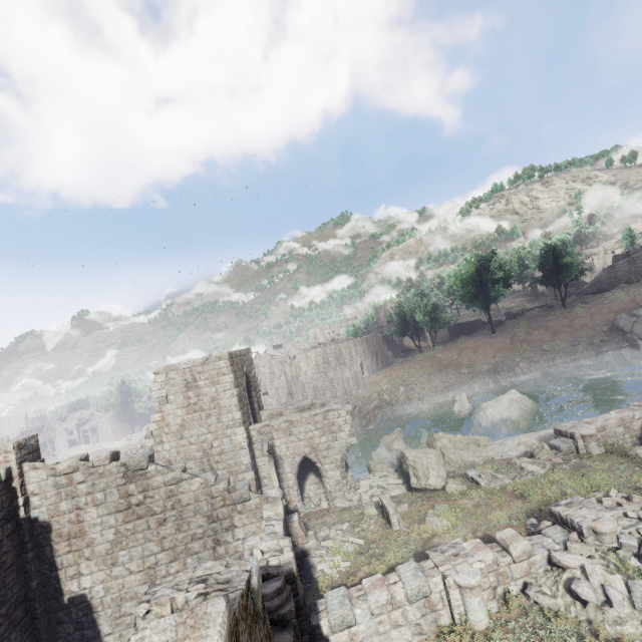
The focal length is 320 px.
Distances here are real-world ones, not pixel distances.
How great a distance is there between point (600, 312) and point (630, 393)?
17.1 m

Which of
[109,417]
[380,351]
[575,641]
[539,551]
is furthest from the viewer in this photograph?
[109,417]

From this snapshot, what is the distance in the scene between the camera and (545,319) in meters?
45.2

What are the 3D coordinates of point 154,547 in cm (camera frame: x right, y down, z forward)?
(-647, 882, 1252)

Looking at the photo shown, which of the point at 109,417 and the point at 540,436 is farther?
the point at 109,417

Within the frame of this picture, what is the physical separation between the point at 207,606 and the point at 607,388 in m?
40.0

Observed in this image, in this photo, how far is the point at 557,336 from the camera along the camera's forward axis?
4188cm

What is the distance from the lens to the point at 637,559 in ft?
29.7

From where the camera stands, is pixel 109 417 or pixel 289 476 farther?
pixel 109 417

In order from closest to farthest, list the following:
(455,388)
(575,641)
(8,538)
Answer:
(575,641)
(8,538)
(455,388)

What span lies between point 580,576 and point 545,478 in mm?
4892

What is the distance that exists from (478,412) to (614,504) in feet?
64.6

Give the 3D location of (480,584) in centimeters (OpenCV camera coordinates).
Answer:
(458, 754, 919)

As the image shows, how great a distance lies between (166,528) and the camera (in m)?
12.6

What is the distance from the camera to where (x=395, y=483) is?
18156mm

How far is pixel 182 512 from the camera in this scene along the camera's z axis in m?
12.8

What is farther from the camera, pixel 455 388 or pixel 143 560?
pixel 455 388

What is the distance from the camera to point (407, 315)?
5400cm

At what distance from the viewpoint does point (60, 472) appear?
40.3ft

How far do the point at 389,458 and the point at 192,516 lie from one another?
64.4 feet

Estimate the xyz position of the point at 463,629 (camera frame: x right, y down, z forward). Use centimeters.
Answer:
(399, 860, 895)

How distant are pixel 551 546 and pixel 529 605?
1873mm

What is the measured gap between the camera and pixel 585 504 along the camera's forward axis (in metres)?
10.8
